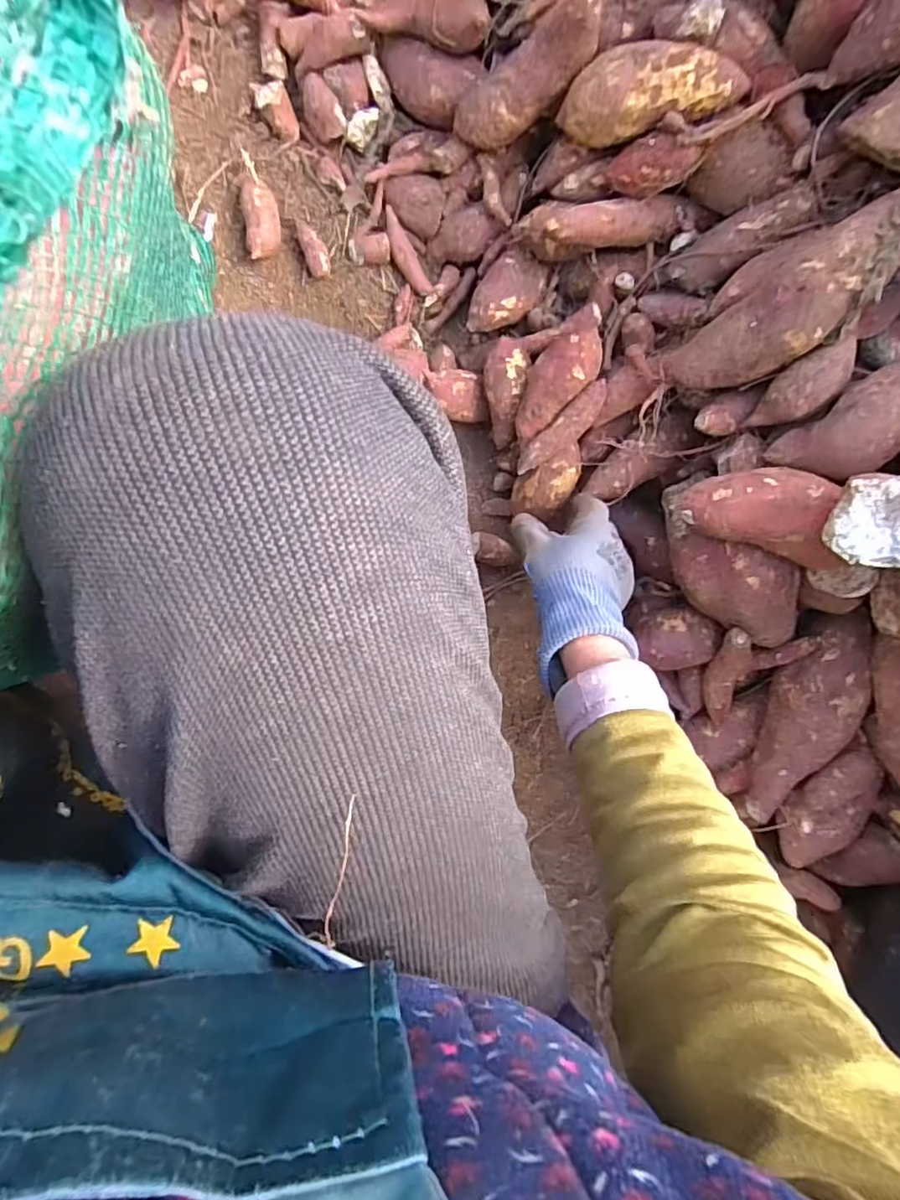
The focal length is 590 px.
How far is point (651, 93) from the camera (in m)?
0.40
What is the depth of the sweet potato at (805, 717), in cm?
52.9
